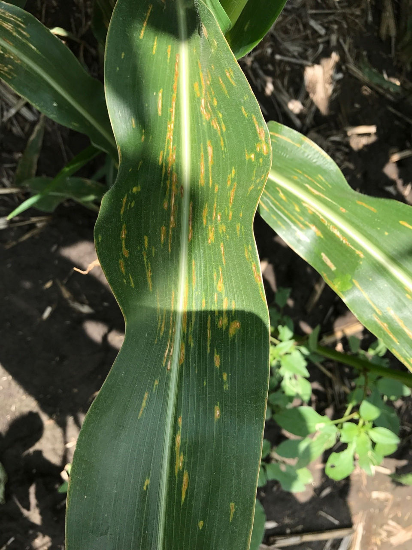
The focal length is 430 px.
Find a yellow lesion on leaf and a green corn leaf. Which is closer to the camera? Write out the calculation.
Yellow lesion on leaf: at (177, 450), depth: about 22.9 cm
Green corn leaf: at (59, 186), depth: about 34.7 cm
Comparison: 22.9 < 34.7
Answer: yellow lesion on leaf
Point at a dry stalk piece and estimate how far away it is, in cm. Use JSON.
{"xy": [321, 82], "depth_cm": 44.8}
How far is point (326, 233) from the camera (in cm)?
30.7
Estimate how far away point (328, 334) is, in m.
0.456
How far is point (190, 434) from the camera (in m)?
0.231
